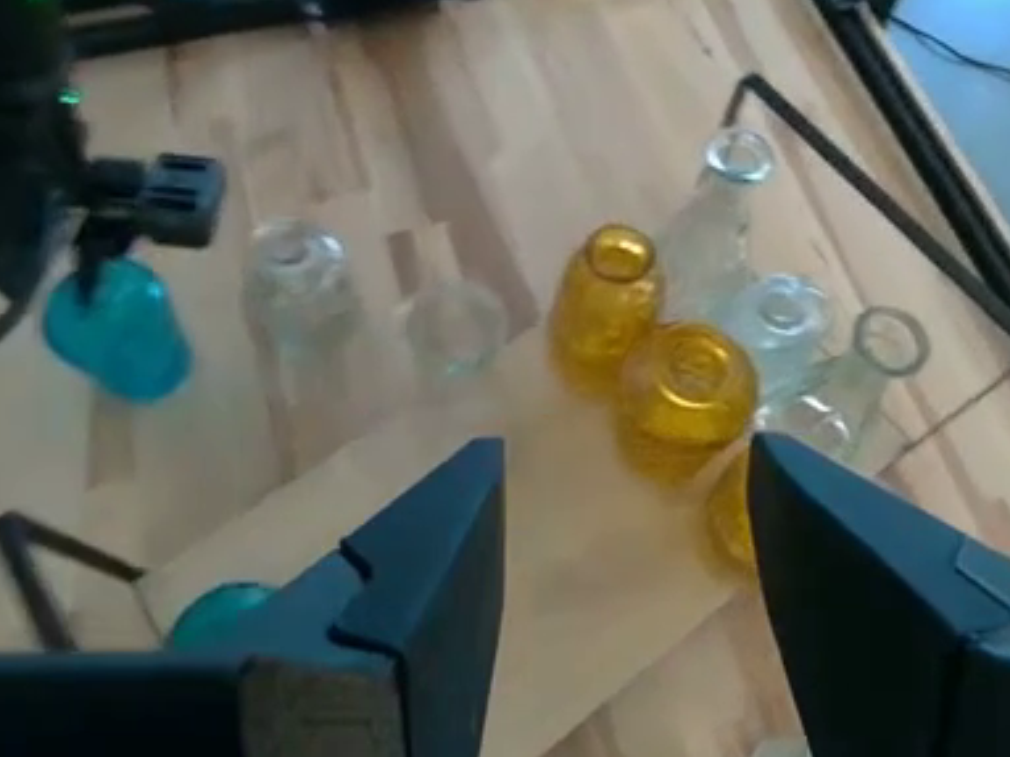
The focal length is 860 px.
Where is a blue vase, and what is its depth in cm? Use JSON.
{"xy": [114, 333], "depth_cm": 49.0}
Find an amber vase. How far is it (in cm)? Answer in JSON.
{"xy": [605, 309], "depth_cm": 44.5}
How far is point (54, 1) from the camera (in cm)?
34.6
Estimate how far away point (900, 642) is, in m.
0.068
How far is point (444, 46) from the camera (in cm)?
69.8
